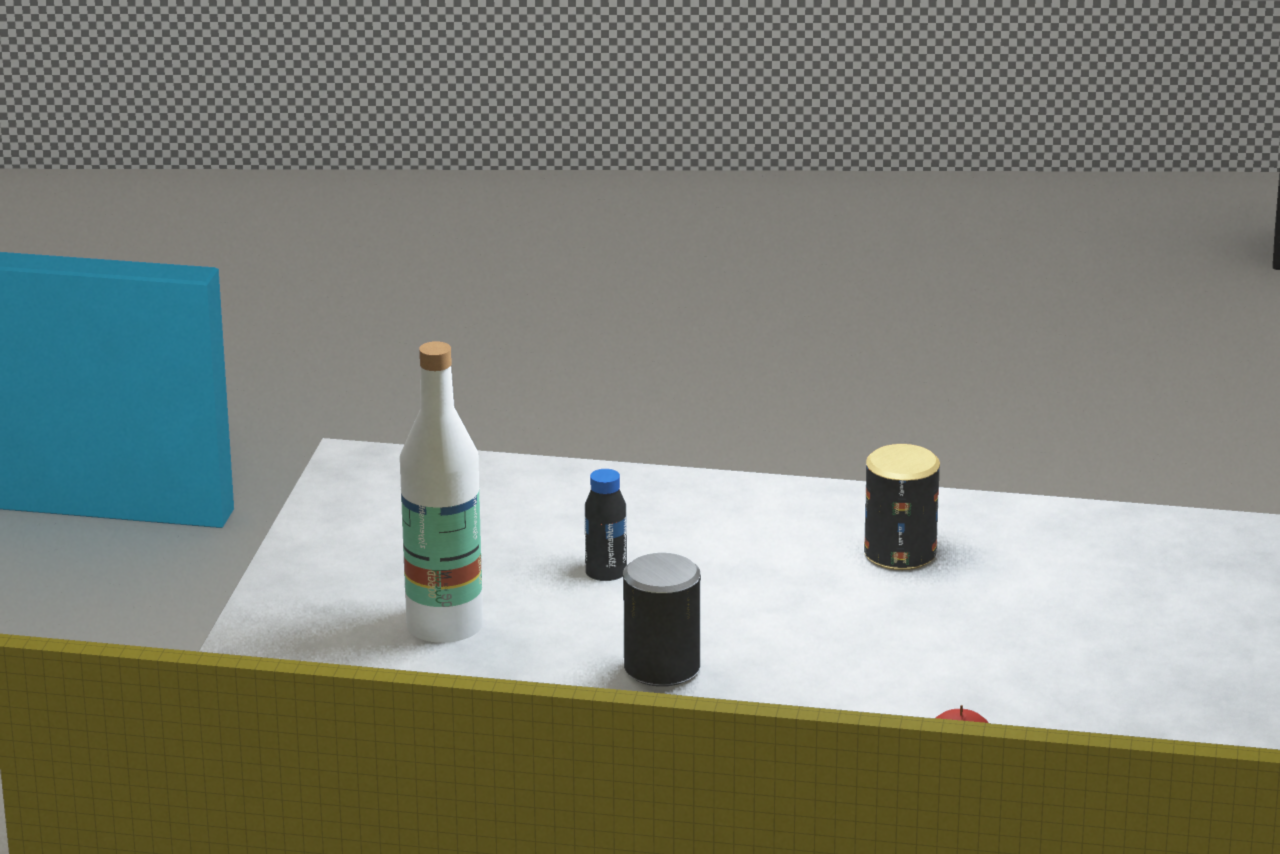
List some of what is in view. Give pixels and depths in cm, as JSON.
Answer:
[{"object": "can", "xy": [901, 506], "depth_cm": 355.5}]

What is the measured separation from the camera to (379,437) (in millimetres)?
5323

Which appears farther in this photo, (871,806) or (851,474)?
(851,474)

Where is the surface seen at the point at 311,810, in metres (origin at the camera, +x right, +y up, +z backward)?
(-0.270, -0.315, -2.908)

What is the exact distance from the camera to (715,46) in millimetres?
6138

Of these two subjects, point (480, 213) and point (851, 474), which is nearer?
point (851, 474)

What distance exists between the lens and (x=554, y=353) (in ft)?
18.307

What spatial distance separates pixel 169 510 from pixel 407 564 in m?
1.678

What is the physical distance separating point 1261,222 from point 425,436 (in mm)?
2948

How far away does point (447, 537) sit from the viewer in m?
3.416

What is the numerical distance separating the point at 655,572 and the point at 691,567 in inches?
1.40

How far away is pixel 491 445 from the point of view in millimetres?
5297

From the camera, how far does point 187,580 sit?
4.934 metres

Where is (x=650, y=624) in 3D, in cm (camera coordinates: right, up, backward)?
(1.0, -18.7, -335.8)

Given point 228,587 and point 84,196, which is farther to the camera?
point 84,196

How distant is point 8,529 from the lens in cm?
507.0

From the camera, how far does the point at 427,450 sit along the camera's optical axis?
3384 millimetres

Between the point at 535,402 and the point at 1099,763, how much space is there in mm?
2739
